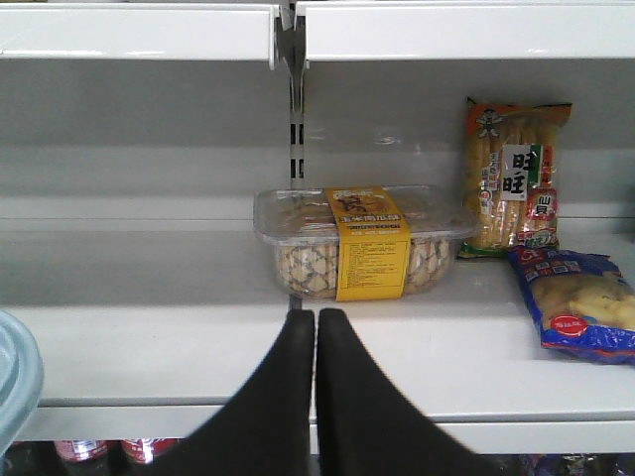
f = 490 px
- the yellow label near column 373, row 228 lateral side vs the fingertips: Right.
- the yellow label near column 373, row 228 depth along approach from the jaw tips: 36.1 cm.
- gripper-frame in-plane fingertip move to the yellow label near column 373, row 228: 6.1 cm right, 11.5 cm down.
